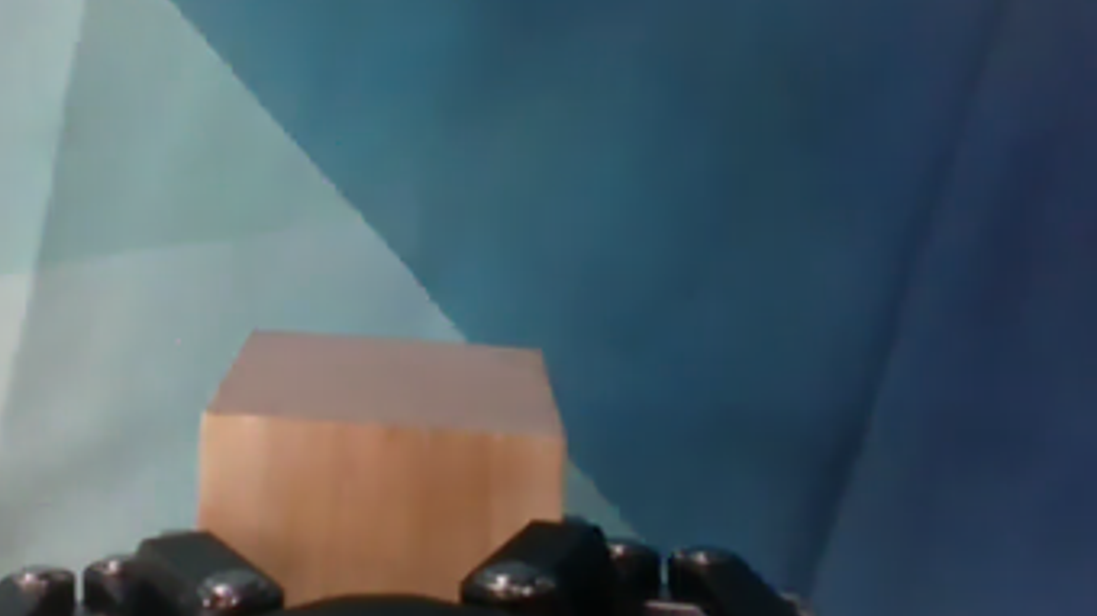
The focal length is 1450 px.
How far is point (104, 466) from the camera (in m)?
0.384
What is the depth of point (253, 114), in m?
0.364
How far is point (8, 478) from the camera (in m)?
0.389
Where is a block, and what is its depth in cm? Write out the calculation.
Pixel: (382, 443)
Edge pixels: (200, 463), (564, 478)
Size in pixels = sqrt((564 - 200)^2 + (478 - 463)^2) = 364 px
Actual size: about 4.2 cm
Distance from the camera = focal length * actual size / size in pixels = 1450 * 4.2 / 364 = 16.7 cm
